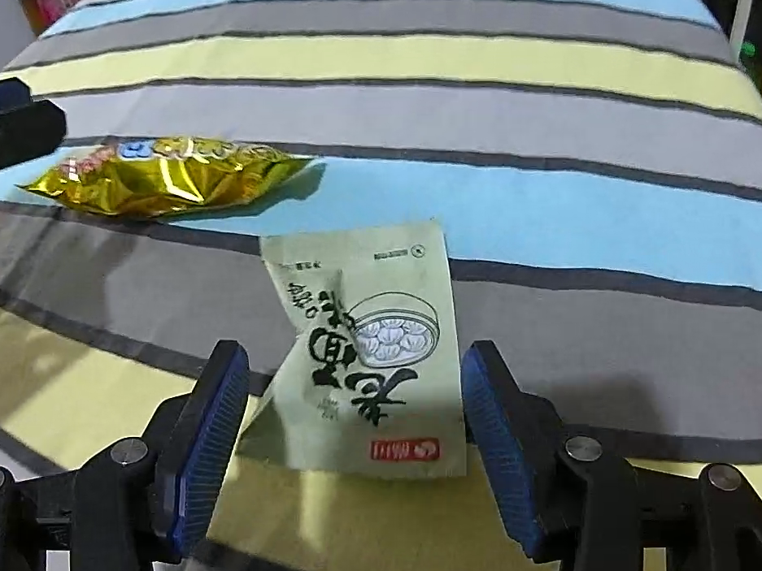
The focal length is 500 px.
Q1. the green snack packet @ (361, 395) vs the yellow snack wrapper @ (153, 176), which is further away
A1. The yellow snack wrapper is farther.

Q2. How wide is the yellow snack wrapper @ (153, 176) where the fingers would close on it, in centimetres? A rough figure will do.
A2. Something like 3 centimetres.

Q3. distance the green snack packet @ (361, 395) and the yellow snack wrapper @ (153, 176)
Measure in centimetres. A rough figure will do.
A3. About 12 centimetres apart.

